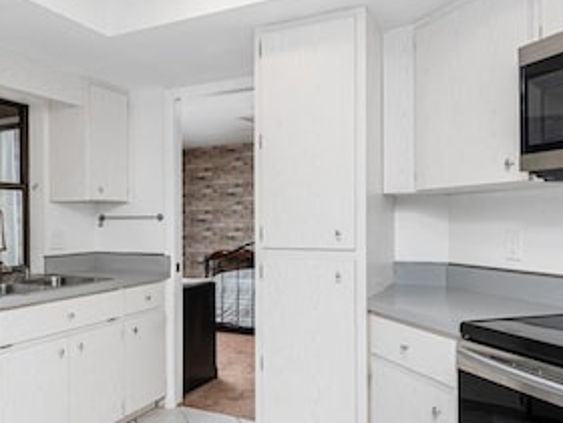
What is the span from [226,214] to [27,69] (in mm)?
5713

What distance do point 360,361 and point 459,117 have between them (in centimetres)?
107

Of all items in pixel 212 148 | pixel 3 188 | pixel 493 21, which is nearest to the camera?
pixel 493 21

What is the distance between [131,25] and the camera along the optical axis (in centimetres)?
265

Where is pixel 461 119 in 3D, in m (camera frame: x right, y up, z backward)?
(0.69, 0.36, -2.34)

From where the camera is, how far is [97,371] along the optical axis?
300 cm

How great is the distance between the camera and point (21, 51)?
291 centimetres

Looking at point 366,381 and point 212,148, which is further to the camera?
point 212,148

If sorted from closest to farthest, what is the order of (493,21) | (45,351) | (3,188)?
(493,21) < (45,351) < (3,188)

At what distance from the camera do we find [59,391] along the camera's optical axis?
2.73 m

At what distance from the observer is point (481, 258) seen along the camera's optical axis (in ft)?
8.61

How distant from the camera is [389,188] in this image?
8.73 feet

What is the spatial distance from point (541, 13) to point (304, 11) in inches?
36.2

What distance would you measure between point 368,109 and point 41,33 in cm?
158

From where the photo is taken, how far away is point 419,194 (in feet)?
8.88

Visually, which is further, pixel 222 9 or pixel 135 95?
pixel 135 95

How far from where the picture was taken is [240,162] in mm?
8567

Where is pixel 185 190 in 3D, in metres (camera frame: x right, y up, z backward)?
(-1.52, 0.33, -8.76)

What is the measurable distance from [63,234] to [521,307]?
2703 mm

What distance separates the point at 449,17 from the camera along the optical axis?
245 cm

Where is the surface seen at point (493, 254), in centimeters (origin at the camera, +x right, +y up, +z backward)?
(90, -19, -256)

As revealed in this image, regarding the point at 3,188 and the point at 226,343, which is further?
the point at 226,343

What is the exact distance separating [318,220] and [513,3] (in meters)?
1.09
